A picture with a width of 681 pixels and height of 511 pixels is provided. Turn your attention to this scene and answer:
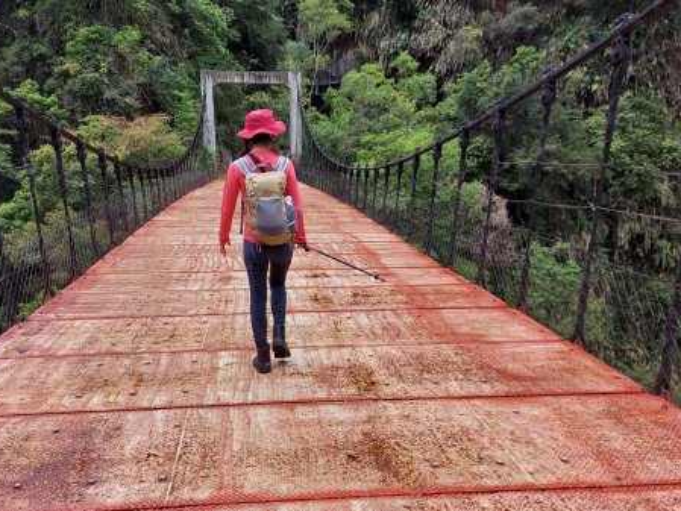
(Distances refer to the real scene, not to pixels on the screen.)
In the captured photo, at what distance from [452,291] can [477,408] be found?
1.75 m

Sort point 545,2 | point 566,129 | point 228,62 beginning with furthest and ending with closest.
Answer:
point 228,62
point 545,2
point 566,129

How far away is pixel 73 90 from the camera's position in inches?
621

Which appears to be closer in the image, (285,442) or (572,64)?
(285,442)

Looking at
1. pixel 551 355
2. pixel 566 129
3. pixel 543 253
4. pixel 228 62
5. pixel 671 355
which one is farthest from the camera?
pixel 228 62

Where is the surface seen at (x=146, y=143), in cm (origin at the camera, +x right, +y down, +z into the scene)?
(-512, -296, 1435)

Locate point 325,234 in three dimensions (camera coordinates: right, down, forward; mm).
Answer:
(-177, -242, 6335)

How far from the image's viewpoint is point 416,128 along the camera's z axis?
15794 millimetres

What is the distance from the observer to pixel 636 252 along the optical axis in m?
11.5

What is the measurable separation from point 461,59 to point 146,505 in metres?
17.2

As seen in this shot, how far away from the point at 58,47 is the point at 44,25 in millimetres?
818

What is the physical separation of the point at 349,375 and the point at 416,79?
16.7 meters

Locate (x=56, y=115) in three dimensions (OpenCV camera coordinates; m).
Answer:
(-7.49, -3.68, 14.27)

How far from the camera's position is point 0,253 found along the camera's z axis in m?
2.96

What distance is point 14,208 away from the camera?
12056 millimetres

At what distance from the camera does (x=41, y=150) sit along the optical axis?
11.8 m

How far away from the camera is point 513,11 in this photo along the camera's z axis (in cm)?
1534

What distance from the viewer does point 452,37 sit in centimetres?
1755

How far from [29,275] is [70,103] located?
45.3 feet

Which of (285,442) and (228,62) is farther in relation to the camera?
(228,62)

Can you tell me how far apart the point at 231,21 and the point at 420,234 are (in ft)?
74.7

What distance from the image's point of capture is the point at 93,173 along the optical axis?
1197cm

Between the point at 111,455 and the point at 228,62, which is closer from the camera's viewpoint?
the point at 111,455
